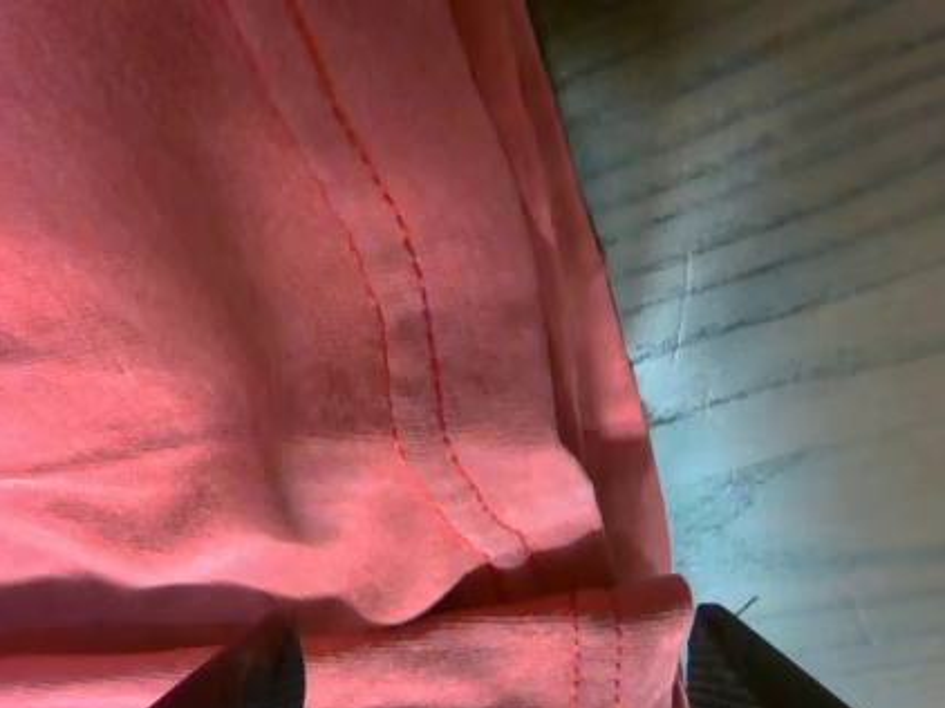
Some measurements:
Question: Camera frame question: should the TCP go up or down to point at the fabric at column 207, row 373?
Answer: Up.

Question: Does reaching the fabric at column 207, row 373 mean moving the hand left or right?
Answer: Left.

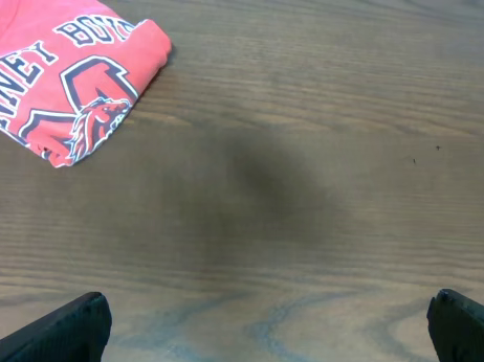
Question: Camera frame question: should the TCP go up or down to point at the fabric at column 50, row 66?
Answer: Up.

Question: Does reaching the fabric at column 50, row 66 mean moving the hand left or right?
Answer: Left.

